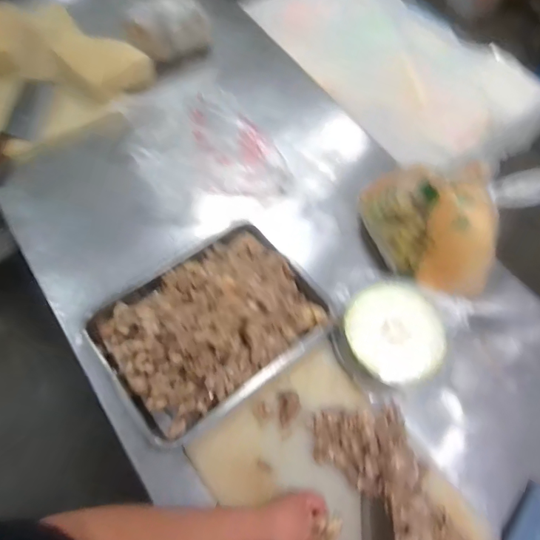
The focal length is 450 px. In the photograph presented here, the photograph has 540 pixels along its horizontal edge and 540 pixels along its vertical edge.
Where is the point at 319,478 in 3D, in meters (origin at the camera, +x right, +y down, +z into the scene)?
(0.079, 0.331, 0.705)

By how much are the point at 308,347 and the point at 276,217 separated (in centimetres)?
31.0

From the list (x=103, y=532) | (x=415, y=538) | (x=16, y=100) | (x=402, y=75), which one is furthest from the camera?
(x=402, y=75)

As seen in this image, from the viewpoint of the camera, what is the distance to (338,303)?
31.83 inches

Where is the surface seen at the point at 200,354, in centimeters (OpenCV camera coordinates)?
(-11.3, 13.9, 73.0)

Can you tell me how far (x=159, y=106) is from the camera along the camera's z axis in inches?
39.06

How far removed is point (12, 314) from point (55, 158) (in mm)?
752

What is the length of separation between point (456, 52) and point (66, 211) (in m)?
1.118

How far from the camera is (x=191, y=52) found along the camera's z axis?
1.109m

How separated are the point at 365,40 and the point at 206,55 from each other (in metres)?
0.454

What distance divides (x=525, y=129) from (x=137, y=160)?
1.058 metres

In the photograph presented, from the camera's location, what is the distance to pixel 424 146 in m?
1.116

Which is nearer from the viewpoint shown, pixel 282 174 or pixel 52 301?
pixel 52 301

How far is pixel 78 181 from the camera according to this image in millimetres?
948

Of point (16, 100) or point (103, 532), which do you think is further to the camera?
point (16, 100)

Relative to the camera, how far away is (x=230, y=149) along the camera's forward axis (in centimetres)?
95.5

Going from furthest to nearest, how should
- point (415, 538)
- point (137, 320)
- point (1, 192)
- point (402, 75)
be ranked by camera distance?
point (402, 75)
point (1, 192)
point (137, 320)
point (415, 538)

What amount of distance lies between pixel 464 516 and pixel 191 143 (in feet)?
2.774

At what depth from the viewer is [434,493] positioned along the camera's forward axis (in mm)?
680

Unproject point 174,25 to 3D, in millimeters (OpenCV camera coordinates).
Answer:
(-230, -587, 1069)

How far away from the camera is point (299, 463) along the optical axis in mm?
717

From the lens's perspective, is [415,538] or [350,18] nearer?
[415,538]

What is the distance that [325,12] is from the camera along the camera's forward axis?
1261 millimetres
